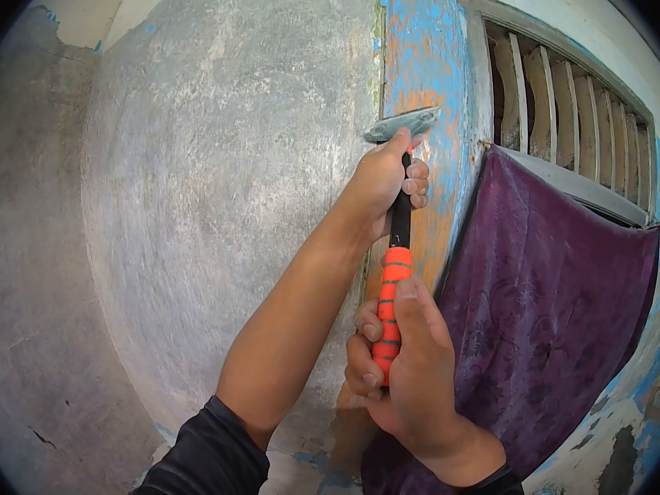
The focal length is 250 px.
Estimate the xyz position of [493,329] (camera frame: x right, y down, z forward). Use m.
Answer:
(0.272, 0.133, 0.341)

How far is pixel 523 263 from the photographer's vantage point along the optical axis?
0.302 metres

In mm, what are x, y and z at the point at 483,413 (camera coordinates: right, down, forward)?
(317, 335, 364)

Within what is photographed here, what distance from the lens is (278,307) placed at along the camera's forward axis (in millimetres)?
226

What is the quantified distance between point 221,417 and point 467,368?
1.321 feet

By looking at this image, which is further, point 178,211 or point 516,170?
point 178,211

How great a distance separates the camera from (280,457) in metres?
0.567

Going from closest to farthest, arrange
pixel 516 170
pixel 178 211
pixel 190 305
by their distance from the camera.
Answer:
pixel 516 170, pixel 178 211, pixel 190 305

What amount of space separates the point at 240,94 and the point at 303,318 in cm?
34.6

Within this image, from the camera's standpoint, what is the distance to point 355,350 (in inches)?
7.18

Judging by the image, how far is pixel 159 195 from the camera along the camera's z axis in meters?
0.396

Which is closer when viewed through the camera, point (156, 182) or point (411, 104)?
point (411, 104)

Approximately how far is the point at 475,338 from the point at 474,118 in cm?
34.8

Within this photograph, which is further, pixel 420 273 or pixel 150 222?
pixel 150 222

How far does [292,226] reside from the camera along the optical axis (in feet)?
1.226

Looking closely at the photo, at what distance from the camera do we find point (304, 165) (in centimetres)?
34.8

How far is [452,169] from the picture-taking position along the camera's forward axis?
32.1cm

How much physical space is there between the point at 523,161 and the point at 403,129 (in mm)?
228

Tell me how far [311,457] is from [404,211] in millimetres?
727

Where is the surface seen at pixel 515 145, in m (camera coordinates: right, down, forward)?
(0.316, -0.177, 0.322)

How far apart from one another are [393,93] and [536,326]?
440mm

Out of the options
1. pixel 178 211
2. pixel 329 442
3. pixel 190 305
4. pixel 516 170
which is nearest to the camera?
pixel 516 170

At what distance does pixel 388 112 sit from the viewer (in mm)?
311
